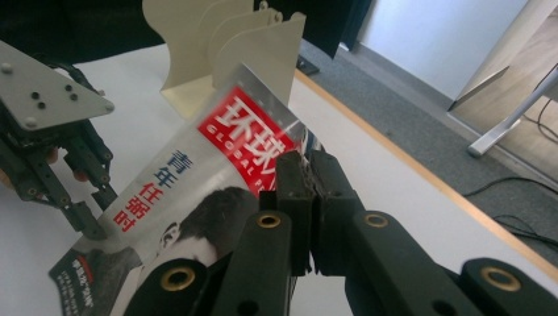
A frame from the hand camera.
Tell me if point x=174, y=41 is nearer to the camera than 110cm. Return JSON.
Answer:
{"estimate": true}
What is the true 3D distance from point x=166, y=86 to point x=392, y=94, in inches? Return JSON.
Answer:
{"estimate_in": 60.5}
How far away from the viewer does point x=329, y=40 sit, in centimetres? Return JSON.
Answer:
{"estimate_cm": 146.1}
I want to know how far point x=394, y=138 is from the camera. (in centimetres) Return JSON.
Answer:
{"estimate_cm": 145.6}
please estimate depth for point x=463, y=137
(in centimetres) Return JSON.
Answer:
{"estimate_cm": 153.3}
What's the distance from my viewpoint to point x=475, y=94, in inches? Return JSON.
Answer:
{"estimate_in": 71.6}
